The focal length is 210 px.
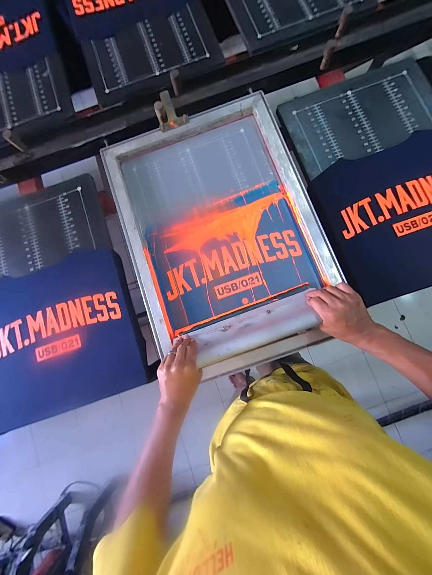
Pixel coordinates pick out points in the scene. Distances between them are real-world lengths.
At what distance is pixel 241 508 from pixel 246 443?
0.10 metres

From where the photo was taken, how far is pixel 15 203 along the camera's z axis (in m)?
0.58

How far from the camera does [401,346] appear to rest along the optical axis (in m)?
0.35

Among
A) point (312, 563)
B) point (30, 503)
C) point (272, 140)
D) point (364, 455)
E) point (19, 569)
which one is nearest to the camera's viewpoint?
point (312, 563)

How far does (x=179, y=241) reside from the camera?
0.55 m

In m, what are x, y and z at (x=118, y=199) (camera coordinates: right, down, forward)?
(-0.253, -0.230, 0.541)

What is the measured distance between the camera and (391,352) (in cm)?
35.2

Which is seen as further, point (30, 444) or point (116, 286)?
point (30, 444)

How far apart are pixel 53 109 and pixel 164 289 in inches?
25.28

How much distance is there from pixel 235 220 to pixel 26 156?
62.0 centimetres

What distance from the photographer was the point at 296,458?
0.803 ft

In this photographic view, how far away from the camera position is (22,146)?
0.58 m

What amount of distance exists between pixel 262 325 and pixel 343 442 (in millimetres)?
226

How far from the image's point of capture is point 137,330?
1.802 ft

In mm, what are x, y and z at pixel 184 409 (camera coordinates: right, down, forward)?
(-60, 231, 391)

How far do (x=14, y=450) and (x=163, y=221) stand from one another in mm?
1731

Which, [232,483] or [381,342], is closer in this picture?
[232,483]

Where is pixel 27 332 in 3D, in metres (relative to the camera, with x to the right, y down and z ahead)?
(-0.486, 0.115, 0.536)

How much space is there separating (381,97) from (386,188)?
0.26m

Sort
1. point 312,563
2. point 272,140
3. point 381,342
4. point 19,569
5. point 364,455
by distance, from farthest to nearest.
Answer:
point 19,569
point 272,140
point 381,342
point 364,455
point 312,563

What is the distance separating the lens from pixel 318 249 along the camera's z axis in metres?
0.50

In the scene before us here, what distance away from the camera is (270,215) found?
537mm

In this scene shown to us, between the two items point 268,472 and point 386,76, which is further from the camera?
point 386,76
